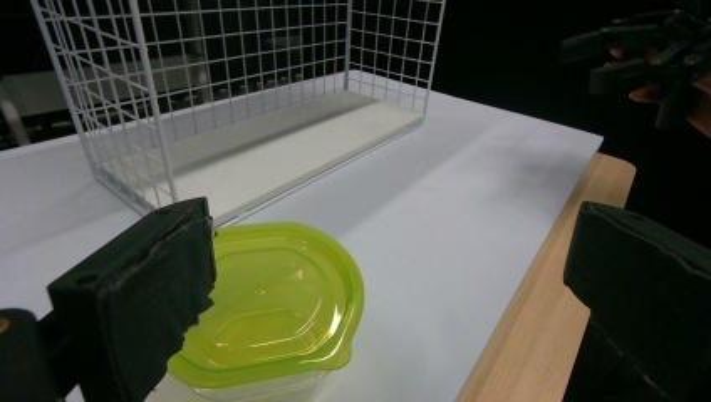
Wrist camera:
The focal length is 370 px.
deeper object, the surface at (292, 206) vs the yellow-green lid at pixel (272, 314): surface at (292, 206)
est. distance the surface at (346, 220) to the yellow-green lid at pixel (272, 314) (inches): 6.8
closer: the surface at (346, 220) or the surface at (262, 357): surface at (262, 357)
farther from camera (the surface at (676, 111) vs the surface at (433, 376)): surface at (676, 111)
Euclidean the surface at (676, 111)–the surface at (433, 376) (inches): 14.2
